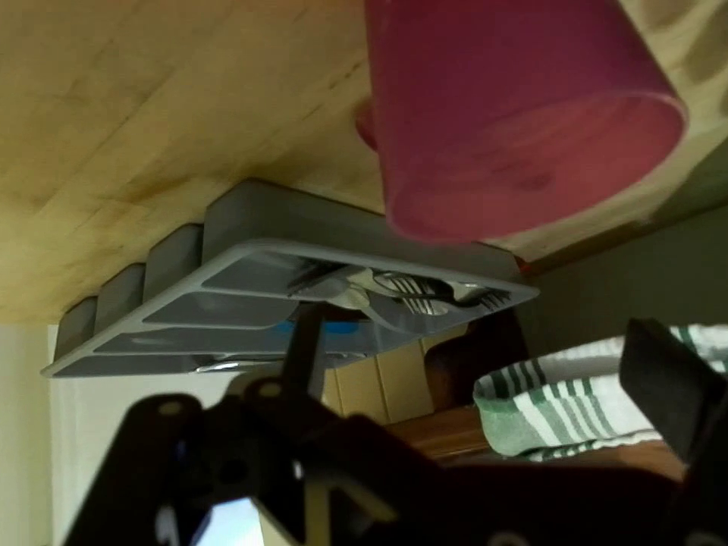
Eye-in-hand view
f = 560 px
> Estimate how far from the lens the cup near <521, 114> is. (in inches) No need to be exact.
5 in
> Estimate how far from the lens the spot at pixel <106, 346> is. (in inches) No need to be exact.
15 in
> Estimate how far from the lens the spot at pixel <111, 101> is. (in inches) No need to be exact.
8 in
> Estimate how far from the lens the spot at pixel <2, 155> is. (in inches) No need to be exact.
9 in
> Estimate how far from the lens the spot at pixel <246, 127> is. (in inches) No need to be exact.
9 in
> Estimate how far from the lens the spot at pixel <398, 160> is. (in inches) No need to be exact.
5 in
